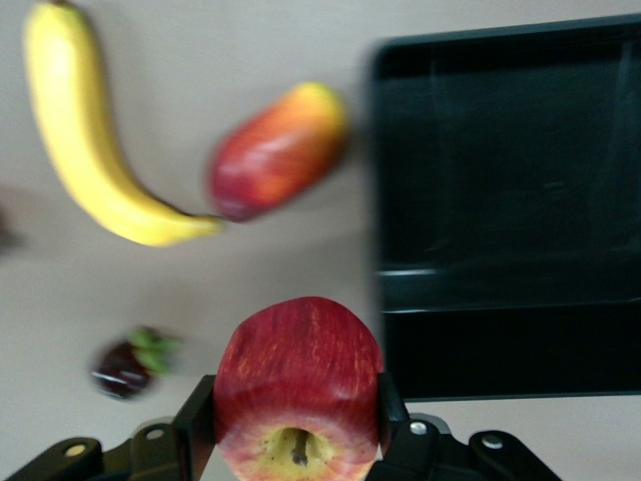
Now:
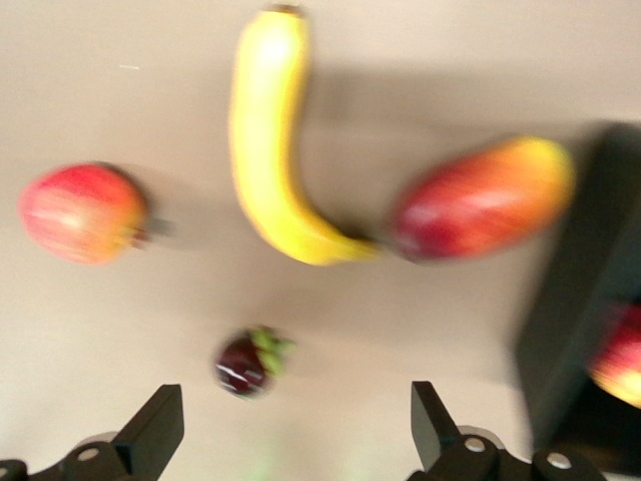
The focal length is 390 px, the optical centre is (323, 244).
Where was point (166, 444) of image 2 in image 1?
on the gripper
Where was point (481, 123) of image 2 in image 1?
[272, 82]
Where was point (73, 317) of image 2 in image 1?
out of view
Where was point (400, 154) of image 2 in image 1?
[212, 125]
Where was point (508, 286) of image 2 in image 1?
[356, 238]
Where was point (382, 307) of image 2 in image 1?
[248, 283]
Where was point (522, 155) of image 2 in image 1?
[295, 98]
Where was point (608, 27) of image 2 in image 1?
out of view
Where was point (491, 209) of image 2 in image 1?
[277, 151]
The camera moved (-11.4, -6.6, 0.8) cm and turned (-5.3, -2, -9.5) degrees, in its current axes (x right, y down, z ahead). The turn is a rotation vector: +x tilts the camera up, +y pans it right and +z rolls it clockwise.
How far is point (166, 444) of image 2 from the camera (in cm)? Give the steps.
Match in image 1: it moves with the camera, so can't triangulate
Depth ≈ 13.5 cm
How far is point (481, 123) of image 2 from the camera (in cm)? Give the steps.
Match in image 1: (272, 82)
Lens distortion: small
With the camera's turn undone = (272, 82) rotated by (5.3, 2, 9.5) degrees = (315, 33)
Parallax in x = 315 − 481 = -166 px
Pixels from centre = 315 − 323 = -8 px
Depth = (focal length × move right − pixels from centre × move ahead) / parallax = (390 × (-11.4) − (-8) × 0.8) / (-166) = (-4446 − (-6.4)) / (-166) = -4439.6 / (-166) = 26.7 cm
